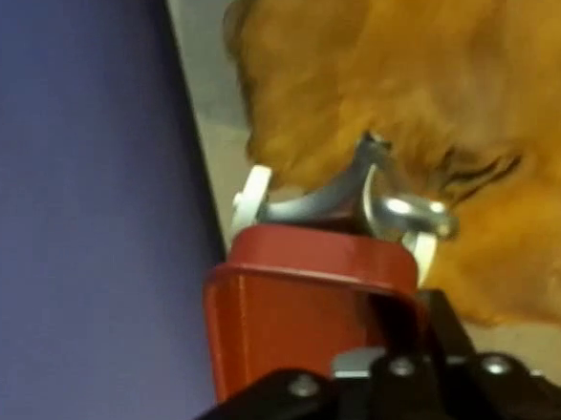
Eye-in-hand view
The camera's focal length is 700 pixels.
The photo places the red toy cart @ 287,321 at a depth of 16.7 centimetres.
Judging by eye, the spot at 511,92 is 23.8 centimetres from the camera.
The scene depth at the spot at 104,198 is 31.5 centimetres.
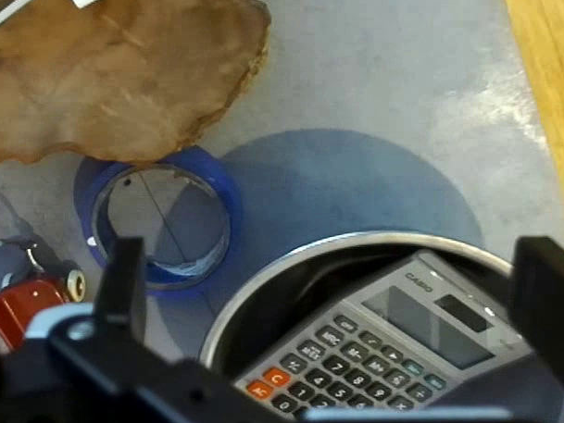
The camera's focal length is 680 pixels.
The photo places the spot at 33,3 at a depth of 35.2 centimetres.
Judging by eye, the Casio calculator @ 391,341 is 37.8 centimetres from the camera.
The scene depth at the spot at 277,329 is 37.9 centimetres.
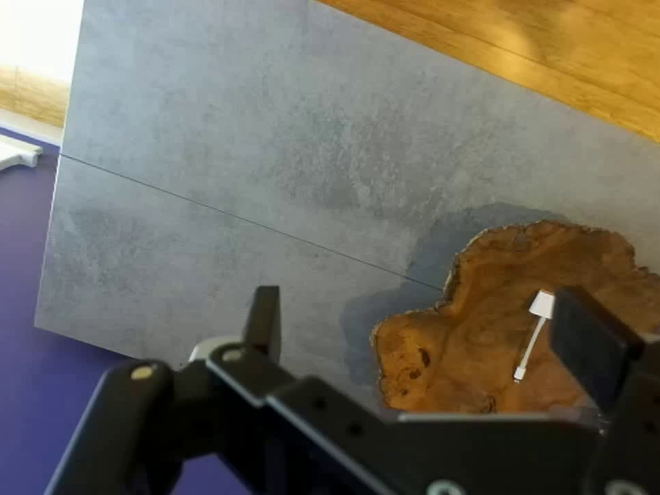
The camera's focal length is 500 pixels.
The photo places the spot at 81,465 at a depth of 8.2 centimetres.
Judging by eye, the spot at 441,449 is 8.4 centimetres from the camera.
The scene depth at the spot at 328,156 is 50.1 centimetres.
